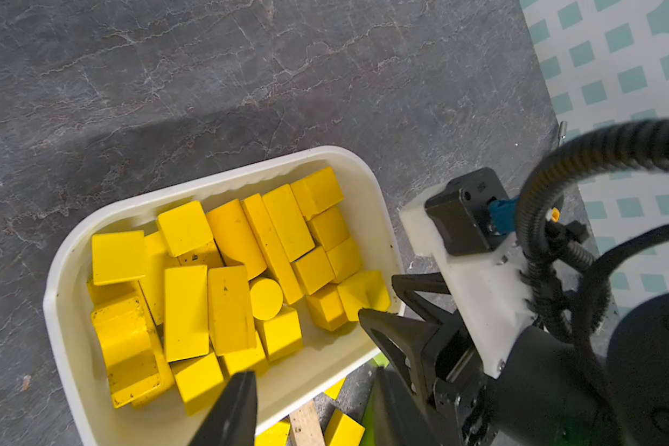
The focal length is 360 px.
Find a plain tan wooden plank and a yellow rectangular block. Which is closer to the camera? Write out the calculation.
Plain tan wooden plank: at (305, 430), depth ≈ 30.9 cm
Yellow rectangular block: at (187, 338), depth ≈ 25.8 cm
Depths: 25.8 < 30.9
Answer: yellow rectangular block
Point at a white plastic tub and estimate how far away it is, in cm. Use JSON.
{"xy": [133, 441], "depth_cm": 22.9}
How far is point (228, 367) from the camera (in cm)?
27.0
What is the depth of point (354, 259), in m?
0.328
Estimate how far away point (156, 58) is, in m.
0.305
